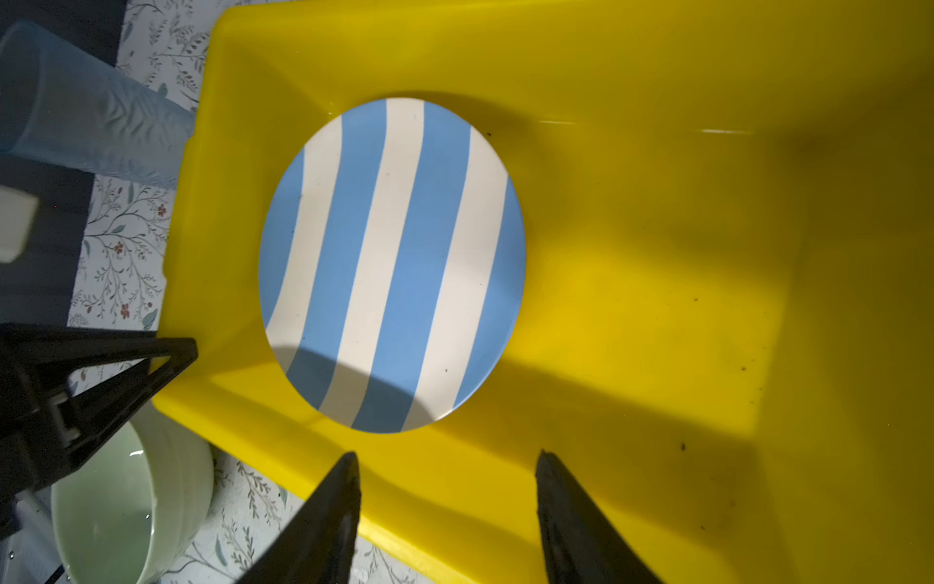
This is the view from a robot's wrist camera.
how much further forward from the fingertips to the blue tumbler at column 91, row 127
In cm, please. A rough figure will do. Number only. 19
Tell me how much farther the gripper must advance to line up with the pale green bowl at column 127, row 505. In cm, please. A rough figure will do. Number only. 15
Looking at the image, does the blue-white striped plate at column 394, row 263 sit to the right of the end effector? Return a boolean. False
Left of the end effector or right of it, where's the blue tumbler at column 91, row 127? left
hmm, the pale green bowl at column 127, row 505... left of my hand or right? left
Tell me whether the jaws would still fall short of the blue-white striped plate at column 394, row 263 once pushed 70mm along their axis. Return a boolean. True
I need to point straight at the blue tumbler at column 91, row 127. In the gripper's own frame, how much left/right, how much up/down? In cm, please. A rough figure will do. 25 left and 8 up
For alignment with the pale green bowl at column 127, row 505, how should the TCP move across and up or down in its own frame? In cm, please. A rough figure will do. 33 left and 25 down
